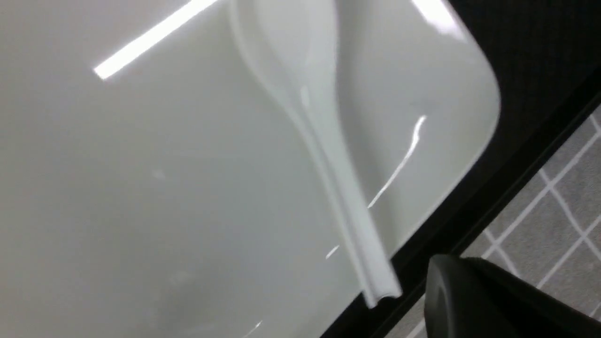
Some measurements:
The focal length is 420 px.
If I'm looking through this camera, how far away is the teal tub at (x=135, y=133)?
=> not in view
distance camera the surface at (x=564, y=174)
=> 0.242 meters
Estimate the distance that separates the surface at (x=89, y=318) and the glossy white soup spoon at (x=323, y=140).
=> 0.121 meters
